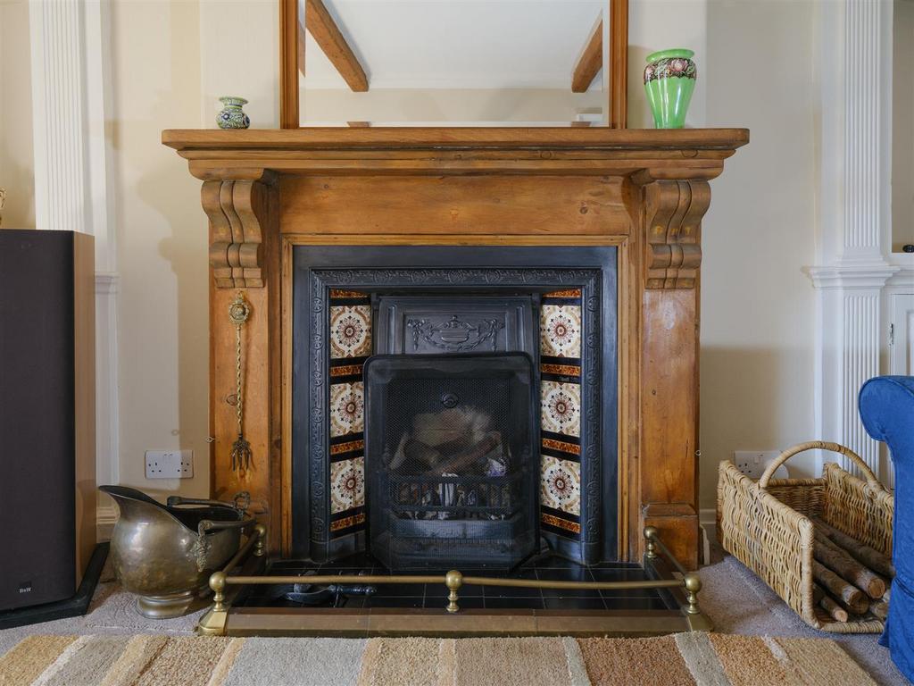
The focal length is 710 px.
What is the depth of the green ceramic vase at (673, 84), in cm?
197.9
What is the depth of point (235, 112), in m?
1.999
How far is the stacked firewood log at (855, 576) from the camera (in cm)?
185.3
